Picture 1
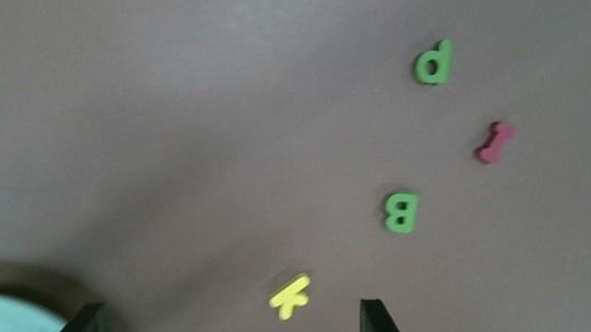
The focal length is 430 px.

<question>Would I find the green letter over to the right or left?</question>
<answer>Right.</answer>
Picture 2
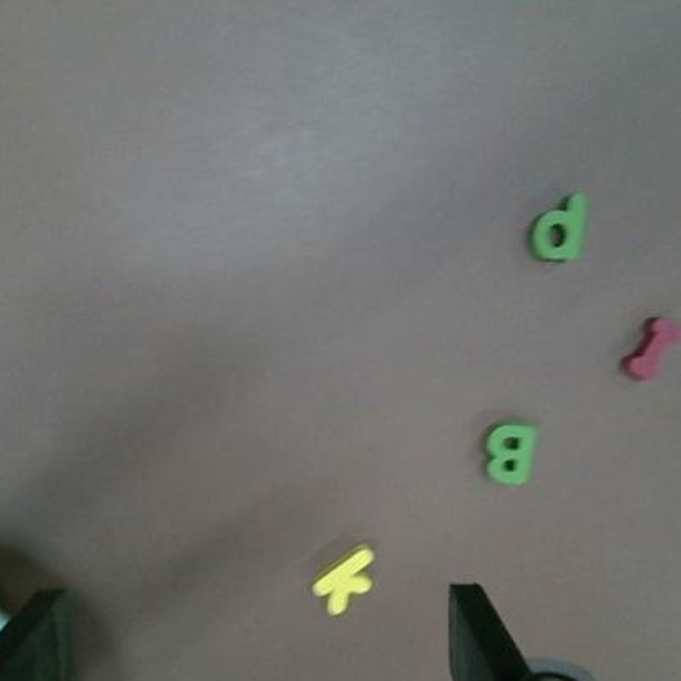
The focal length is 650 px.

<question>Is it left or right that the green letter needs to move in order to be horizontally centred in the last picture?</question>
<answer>Left.</answer>
